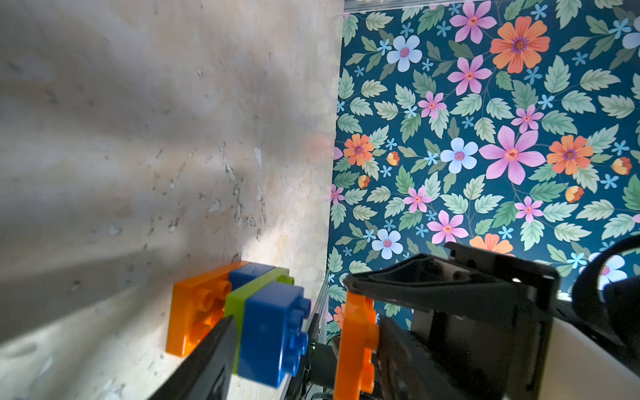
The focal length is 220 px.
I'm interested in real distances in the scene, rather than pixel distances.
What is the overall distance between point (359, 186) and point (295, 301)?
25.15 inches

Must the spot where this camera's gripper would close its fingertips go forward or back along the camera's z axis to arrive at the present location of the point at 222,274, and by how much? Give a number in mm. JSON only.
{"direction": "forward", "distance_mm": 30}

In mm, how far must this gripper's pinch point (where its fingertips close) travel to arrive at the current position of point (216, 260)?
76

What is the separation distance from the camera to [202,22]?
0.374ft

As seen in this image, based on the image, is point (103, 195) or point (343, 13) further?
point (343, 13)

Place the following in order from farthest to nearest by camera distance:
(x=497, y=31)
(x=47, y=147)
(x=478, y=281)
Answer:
(x=497, y=31) → (x=478, y=281) → (x=47, y=147)

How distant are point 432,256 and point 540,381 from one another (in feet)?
0.224

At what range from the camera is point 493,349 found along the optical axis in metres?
0.111

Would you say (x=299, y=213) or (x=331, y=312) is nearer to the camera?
(x=299, y=213)

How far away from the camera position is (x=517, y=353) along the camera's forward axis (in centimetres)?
10.2

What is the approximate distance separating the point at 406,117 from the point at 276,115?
55.6 centimetres

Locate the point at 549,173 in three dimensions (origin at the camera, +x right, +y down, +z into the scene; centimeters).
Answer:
(61.8, -6.9, 57.3)

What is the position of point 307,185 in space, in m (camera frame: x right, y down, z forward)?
(-0.003, -0.024, 0.361)

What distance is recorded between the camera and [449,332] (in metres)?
0.141

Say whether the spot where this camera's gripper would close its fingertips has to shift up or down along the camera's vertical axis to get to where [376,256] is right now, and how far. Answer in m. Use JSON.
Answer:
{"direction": "down", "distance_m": 0.116}

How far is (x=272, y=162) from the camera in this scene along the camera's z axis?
0.215m

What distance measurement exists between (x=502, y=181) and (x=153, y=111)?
77.9 centimetres

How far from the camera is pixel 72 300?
0.232ft

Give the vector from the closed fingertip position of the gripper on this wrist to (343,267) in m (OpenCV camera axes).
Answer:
(0.116, 0.158, 0.663)

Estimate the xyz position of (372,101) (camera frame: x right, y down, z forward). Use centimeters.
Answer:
(18.9, -28.1, 66.9)

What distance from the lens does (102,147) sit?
0.247ft

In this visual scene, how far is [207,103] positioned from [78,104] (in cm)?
6.0

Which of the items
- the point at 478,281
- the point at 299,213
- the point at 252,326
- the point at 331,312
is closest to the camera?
the point at 252,326

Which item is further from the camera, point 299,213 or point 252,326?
point 299,213

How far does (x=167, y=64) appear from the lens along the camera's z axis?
0.318 feet

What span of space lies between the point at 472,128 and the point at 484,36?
0.698 ft

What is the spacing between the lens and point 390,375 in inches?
3.56
